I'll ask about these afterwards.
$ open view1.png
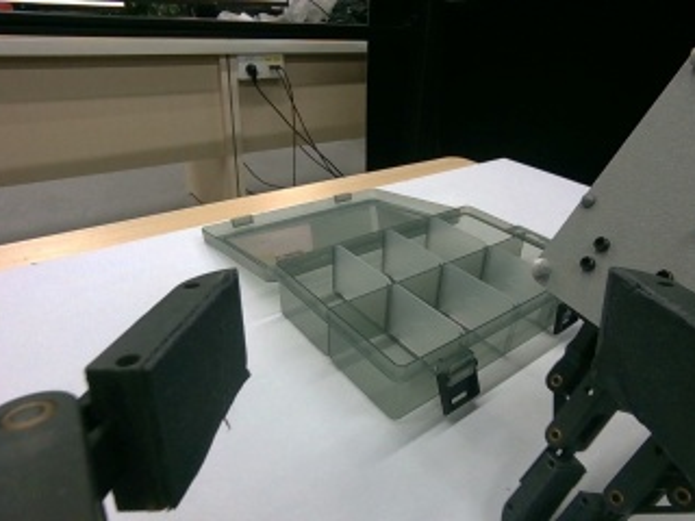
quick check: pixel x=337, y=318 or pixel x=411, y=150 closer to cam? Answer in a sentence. Pixel x=337, y=318 is nearer the lens.
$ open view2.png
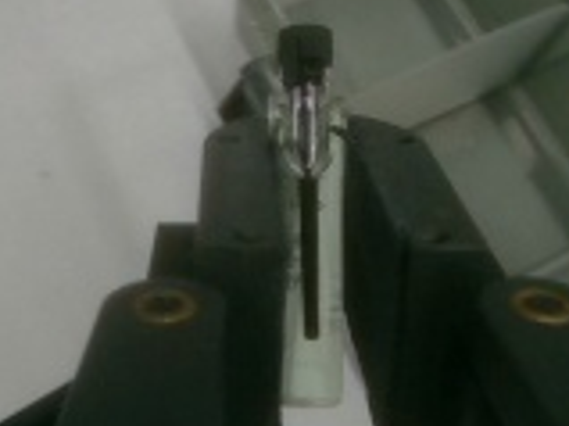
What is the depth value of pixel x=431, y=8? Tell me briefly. 22.0 cm.
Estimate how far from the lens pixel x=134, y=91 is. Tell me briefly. About 20.3 cm from the camera.
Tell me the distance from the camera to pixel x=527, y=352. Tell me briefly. 6.5 cm.
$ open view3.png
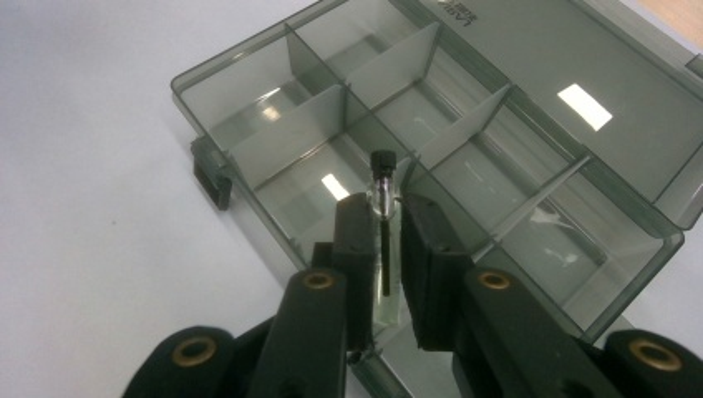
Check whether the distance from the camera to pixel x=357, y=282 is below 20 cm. yes
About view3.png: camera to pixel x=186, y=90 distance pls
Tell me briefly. Maybe 16.7 cm.
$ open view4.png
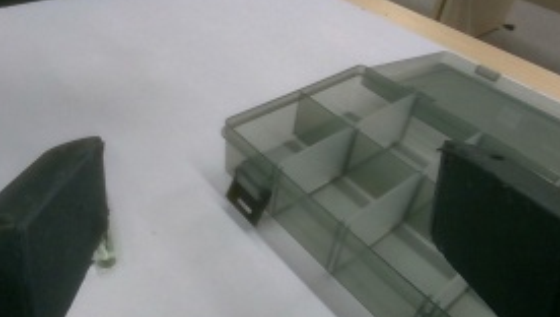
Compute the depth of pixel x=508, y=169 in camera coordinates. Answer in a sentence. The camera is 8.7 cm from pixel x=508, y=169.
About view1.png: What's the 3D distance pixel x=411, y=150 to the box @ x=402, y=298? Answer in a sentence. They're about 95.7 cm apart.
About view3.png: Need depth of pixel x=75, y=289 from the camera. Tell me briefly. Maybe 16.8 cm.
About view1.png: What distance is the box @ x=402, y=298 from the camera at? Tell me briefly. Maybe 29.2 cm.
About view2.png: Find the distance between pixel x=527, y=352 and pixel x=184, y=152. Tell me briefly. Roughly 14.6 cm.
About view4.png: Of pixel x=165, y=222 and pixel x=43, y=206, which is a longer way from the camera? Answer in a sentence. That's pixel x=165, y=222.
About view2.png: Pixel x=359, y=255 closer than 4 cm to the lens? no
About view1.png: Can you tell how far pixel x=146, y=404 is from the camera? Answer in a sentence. The camera is 6.6 cm from pixel x=146, y=404.
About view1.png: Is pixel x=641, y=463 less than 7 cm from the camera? no
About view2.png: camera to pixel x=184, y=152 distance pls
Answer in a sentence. I'd say 20.1 cm.
